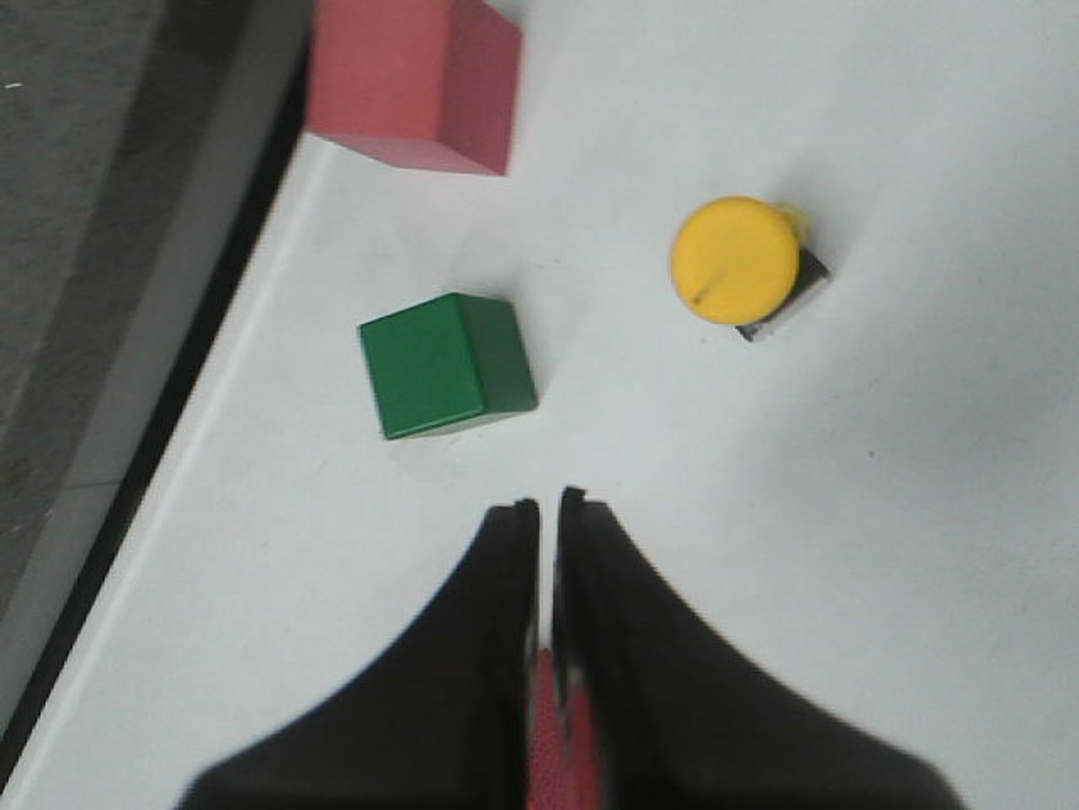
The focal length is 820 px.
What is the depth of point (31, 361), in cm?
35.1
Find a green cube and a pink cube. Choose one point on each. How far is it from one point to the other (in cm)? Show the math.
Green cube: at (447, 363), depth ≈ 31.5 cm
Pink cube: at (413, 76), depth ≈ 30.9 cm
Difference across the image ≈ 10.7 cm
Depth difference = 31.5 - 30.9 = 0.6 cm
Straight-line distance = √(difference across the image² + depth difference²) = √(10.7² + 0.6²) = 10.7 cm
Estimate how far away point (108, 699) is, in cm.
46.9
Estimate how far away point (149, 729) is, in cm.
45.4
